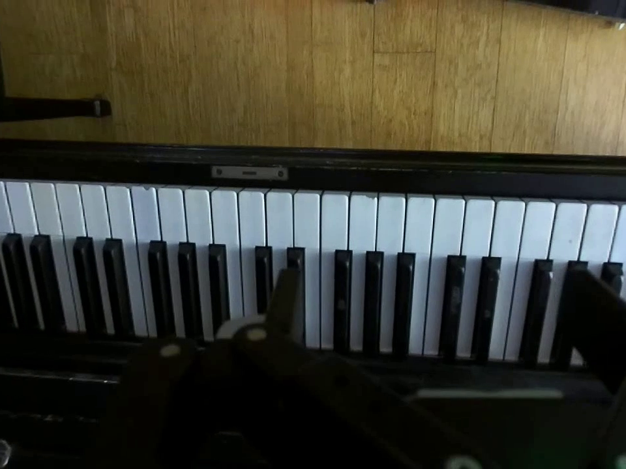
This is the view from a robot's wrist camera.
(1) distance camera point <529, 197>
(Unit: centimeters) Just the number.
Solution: 38.1
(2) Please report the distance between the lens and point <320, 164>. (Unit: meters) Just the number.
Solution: 0.412
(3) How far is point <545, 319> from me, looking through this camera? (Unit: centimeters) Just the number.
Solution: 39.6
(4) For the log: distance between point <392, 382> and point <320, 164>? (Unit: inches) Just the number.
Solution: 7.8
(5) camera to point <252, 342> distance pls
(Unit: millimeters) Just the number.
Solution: 113
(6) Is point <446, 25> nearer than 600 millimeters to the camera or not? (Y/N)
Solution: N
